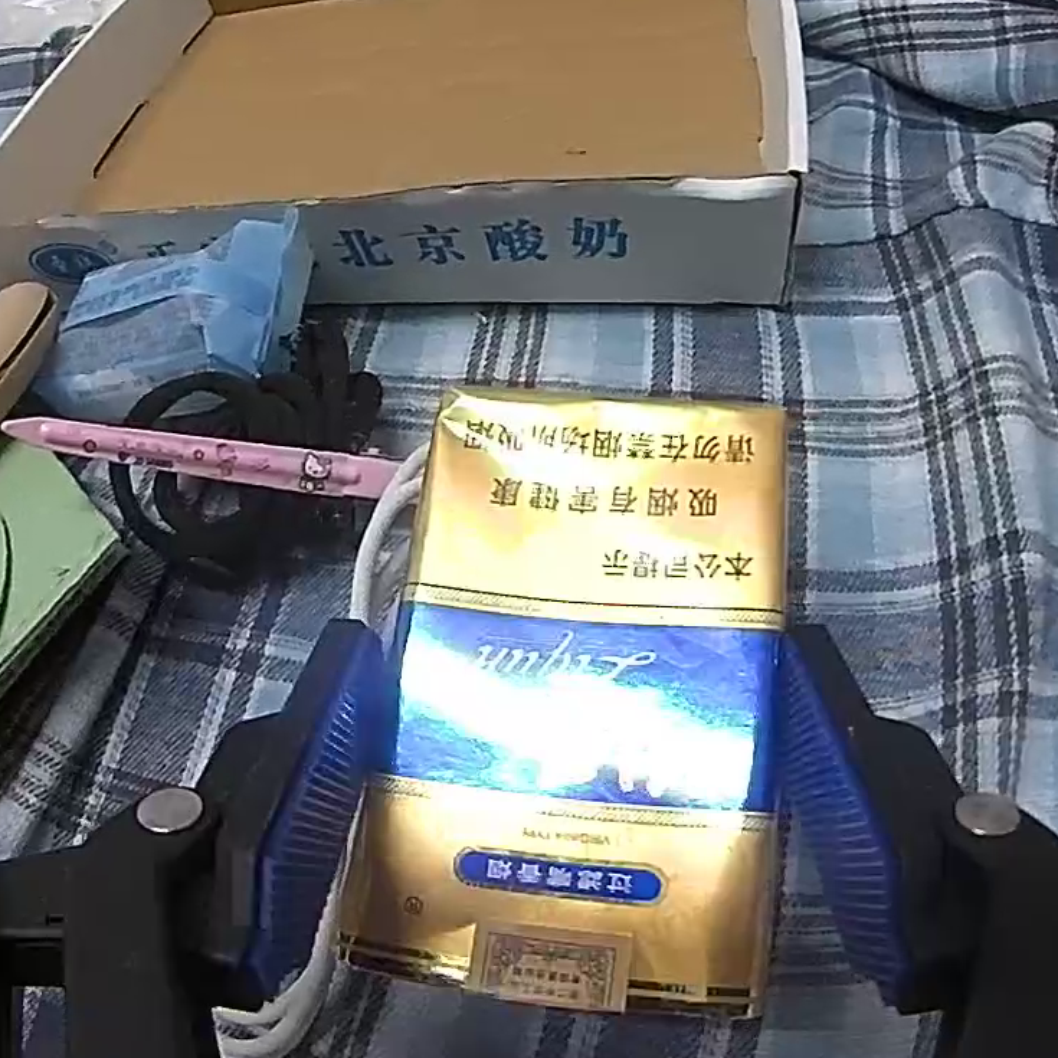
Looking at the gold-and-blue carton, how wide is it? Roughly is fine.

5 centimetres.

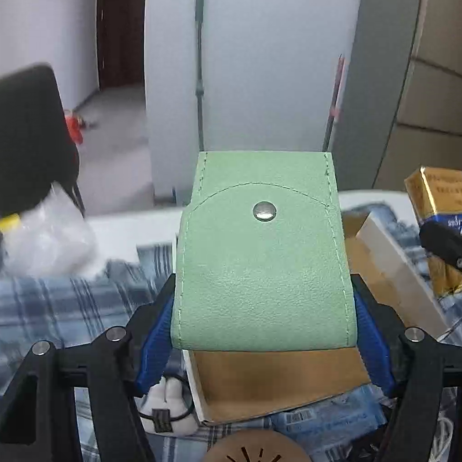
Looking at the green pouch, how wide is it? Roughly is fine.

7 centimetres.

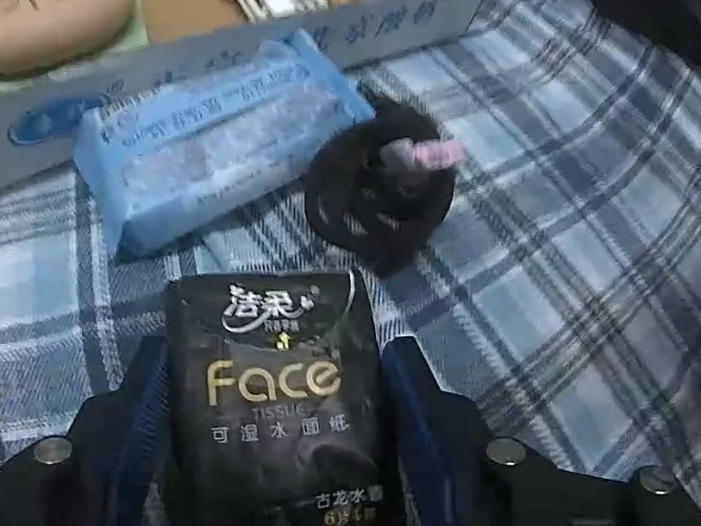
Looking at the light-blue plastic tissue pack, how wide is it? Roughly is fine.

4 centimetres.

